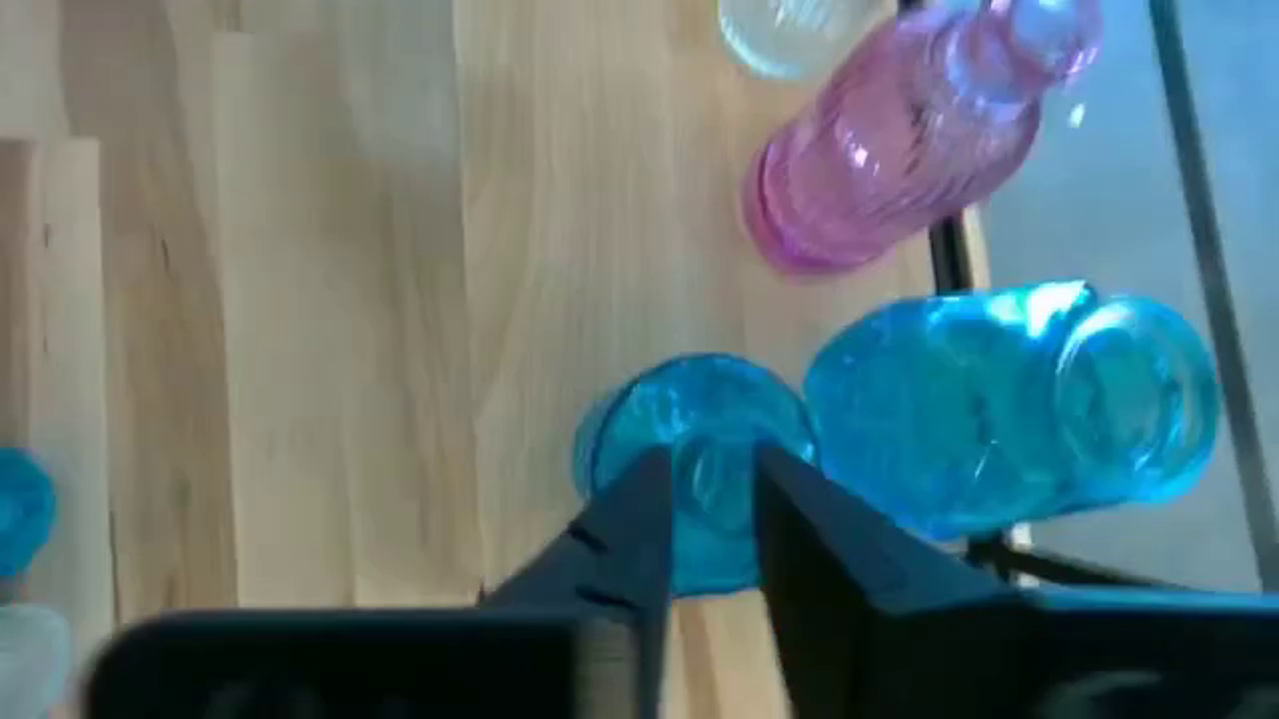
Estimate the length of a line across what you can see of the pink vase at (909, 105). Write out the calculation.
Physical span ≈ 5.8 cm
Edge pixels: (854, 50), (992, 189)
Span in pixels = √((992 − 854)² + (189 − 50)²) = 196 px
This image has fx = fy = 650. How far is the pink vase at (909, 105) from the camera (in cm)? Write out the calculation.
Distance from the camera = focal length × physical span / span in pixels = 650 × 5.8 / 196 = 19.2 cm
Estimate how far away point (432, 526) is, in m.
0.275
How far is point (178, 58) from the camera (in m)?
0.277
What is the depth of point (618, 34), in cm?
26.9
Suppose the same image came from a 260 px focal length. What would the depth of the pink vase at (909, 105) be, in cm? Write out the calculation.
Distance from the camera = focal length × physical span / span in pixels = 260 × 5.8 / 196 = 7.7 cm
